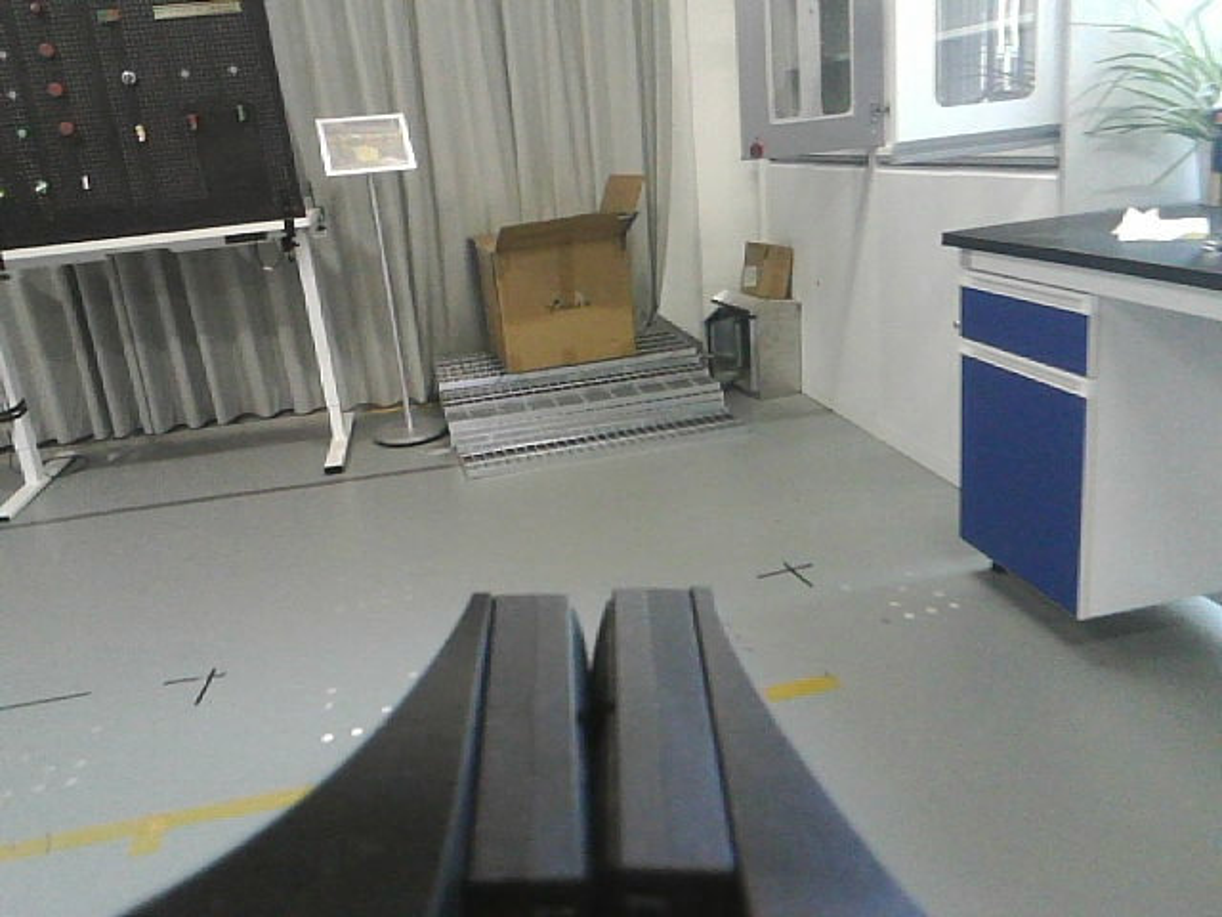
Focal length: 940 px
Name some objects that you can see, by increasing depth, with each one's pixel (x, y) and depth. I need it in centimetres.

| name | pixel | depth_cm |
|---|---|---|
| blue and white cabinet | [1091, 451] | 165.8 |
| white crumpled tissue | [1137, 224] | 166.8 |
| green potted plant | [1171, 79] | 190.2 |
| black pegboard stand | [119, 117] | 284.5 |
| white sign stand | [369, 146] | 315.9 |
| metal grating platform | [499, 421] | 317.5 |
| large brown cardboard box | [556, 291] | 334.8 |
| small brown cardboard box | [768, 268] | 350.1 |
| gray curtain | [516, 109] | 375.2 |

